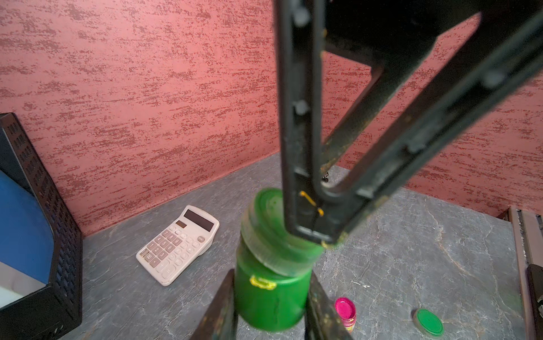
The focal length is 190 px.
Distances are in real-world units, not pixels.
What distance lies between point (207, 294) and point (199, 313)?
0.093 feet

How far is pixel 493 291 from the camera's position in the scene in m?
0.319

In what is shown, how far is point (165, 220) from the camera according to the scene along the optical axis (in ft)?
1.649

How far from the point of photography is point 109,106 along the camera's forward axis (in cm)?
45.2

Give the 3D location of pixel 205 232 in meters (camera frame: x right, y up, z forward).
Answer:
(-0.140, -0.131, 0.418)

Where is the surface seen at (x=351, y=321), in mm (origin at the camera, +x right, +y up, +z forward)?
(115, -200, 267)

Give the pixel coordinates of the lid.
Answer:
[266, 224]

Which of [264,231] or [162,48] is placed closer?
[264,231]

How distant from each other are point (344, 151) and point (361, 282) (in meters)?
0.343

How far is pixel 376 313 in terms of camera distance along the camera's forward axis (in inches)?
11.69

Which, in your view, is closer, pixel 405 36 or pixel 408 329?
pixel 405 36

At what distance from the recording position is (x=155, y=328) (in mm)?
290

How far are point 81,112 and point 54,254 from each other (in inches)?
11.04

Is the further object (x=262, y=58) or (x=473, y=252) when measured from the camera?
(x=262, y=58)

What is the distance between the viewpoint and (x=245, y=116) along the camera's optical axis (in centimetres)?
73.1

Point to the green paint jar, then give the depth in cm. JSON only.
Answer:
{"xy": [270, 293], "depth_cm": 6.6}

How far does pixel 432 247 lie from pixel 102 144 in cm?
78.0

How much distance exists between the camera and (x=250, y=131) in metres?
0.769

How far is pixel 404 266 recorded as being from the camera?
0.363 meters
